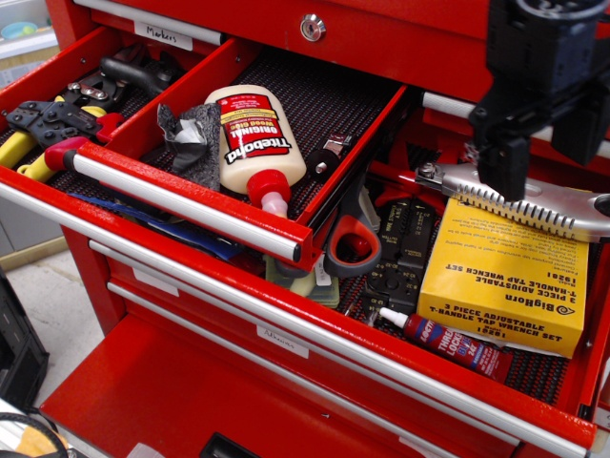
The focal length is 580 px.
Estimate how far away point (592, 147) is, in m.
0.326
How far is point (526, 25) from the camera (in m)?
0.268
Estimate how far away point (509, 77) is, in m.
0.296
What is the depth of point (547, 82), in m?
0.274
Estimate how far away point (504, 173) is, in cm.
29.8
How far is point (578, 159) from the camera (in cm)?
33.7
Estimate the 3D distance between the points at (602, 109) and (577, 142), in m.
0.030
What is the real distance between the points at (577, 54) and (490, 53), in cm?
4.4
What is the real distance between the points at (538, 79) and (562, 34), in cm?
2.7
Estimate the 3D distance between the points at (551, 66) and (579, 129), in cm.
7.3
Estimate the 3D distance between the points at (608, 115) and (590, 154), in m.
0.026
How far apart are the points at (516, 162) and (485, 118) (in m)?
0.031
